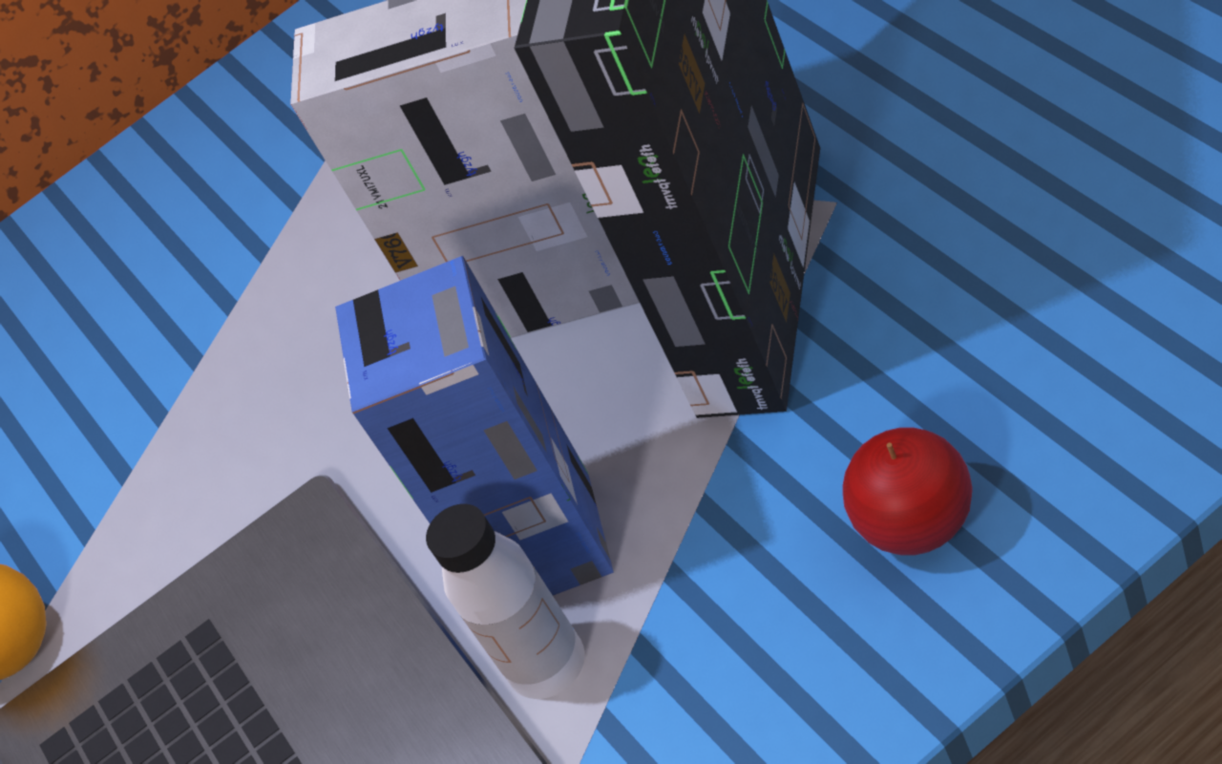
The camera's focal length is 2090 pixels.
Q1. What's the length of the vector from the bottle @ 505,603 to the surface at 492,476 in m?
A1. Approx. 0.063 m.

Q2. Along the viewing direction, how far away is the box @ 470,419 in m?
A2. Approx. 0.975 m.

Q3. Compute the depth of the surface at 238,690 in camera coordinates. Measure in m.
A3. Approx. 1.099 m.

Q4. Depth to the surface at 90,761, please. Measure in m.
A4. Approx. 1.102 m.

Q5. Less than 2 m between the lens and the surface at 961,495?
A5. Yes.

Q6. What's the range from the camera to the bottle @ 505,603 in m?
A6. Approx. 0.986 m.

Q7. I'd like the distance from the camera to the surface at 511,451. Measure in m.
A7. Approx. 0.997 m.

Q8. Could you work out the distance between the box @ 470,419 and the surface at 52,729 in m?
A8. Approx. 0.326 m.

